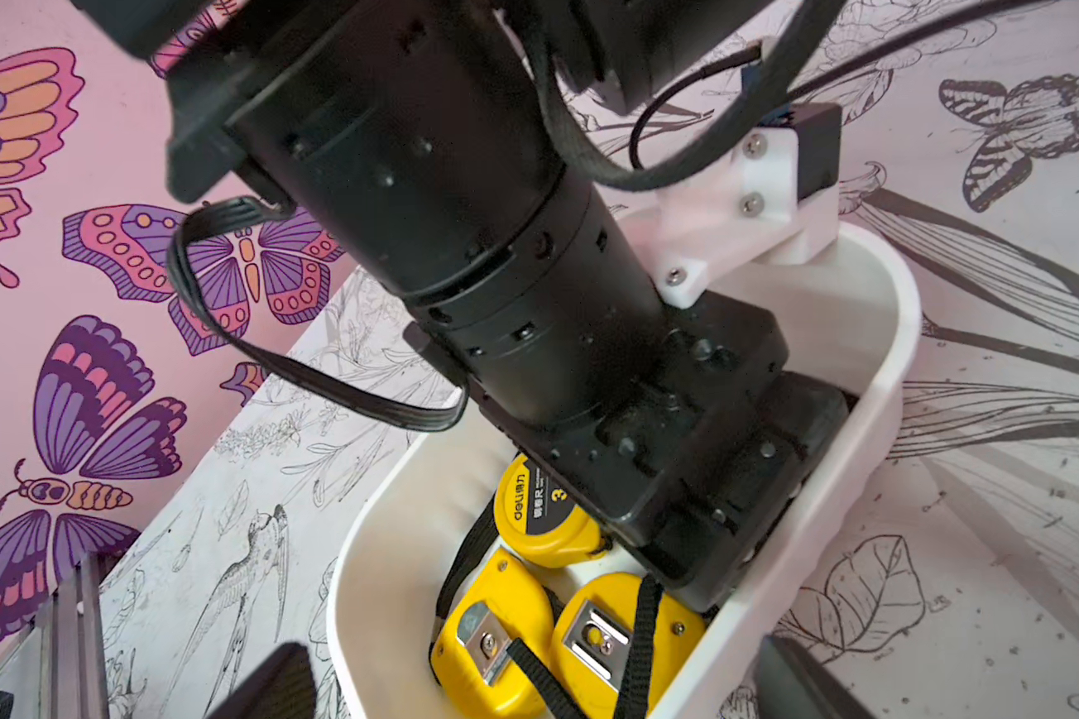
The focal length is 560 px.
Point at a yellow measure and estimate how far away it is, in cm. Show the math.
Pixel: (556, 536)
Opposite edges: (500, 482), (579, 561)
Apparent size = √((579 - 500)² + (561 - 482)²) = 112 px
Actual size ≈ 5.1 cm
Depth = focal length × actual size / apparent size = 560 × 5.1 / 112 = 25.5 cm
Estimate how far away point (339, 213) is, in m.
0.101
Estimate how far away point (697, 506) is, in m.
0.133
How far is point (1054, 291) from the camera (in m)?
0.218
